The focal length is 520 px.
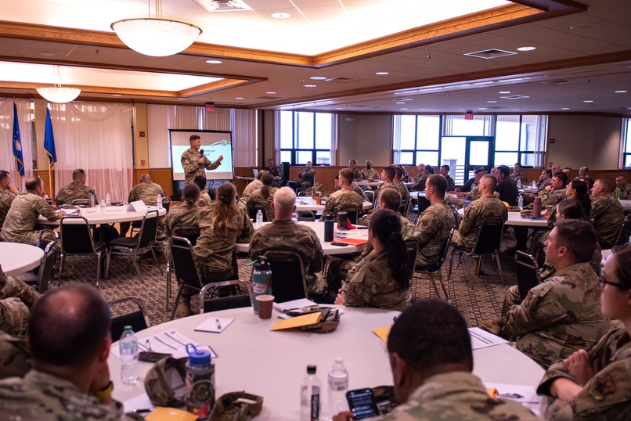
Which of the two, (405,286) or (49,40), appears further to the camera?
(49,40)

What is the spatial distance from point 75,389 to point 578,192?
689 centimetres

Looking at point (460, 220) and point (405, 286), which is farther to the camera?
point (460, 220)

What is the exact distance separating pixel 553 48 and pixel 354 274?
499cm

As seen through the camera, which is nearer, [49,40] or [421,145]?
[49,40]

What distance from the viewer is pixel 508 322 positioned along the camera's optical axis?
9.31ft

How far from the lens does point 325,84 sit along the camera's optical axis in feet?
35.4

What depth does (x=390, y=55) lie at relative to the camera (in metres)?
7.12

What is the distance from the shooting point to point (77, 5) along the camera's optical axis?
6.18 meters

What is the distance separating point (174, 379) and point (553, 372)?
1.44 meters

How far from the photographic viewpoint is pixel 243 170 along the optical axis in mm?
17200

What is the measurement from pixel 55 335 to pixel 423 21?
19.1 feet

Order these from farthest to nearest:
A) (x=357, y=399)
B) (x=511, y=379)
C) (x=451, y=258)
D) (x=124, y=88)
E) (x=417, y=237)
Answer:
(x=124, y=88) > (x=451, y=258) > (x=417, y=237) > (x=511, y=379) > (x=357, y=399)

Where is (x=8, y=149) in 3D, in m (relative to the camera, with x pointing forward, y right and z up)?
(13.10, -7.72, 1.52)

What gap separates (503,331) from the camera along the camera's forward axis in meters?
3.40

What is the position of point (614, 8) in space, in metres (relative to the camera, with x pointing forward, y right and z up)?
(4.74, 2.65, 1.78)

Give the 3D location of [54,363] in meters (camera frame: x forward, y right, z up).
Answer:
(1.30, -0.66, -0.39)

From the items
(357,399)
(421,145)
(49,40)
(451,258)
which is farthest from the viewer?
(421,145)

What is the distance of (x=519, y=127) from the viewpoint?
63.7 feet

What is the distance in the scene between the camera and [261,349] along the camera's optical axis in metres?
2.41

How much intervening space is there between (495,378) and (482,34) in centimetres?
459

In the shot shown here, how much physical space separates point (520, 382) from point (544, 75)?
796 centimetres

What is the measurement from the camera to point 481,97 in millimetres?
13355
